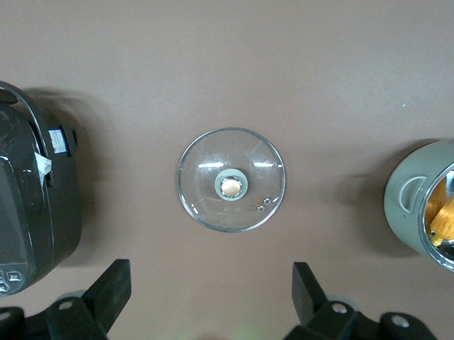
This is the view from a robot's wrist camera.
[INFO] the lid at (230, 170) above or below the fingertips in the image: above
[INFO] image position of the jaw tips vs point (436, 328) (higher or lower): higher
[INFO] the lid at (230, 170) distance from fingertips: 42 cm
